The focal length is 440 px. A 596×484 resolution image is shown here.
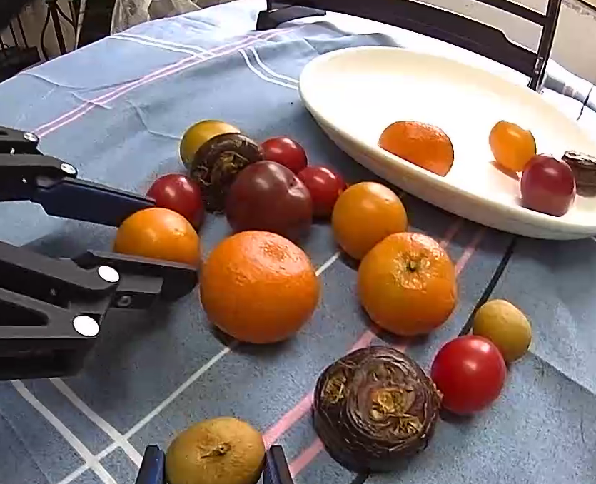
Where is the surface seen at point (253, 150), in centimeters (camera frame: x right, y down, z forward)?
(-2.1, -4.8, 22.5)

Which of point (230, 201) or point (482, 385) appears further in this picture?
point (230, 201)

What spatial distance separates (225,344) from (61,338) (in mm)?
82

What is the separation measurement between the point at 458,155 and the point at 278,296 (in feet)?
0.69

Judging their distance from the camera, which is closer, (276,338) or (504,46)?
(276,338)

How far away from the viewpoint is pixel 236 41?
475 mm

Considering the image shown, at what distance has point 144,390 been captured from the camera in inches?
5.97

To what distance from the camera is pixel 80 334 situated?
0.10 m

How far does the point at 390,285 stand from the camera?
0.17 meters

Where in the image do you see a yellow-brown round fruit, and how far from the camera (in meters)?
[215,462], 0.100 meters

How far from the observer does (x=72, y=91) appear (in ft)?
1.23

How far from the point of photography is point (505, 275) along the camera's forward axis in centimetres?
21.8

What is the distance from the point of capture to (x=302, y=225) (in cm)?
20.7

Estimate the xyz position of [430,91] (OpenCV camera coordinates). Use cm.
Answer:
(12.5, -14.3, 38.1)

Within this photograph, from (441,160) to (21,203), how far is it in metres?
0.25

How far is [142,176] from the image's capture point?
25.5cm

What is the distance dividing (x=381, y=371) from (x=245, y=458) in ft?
0.19
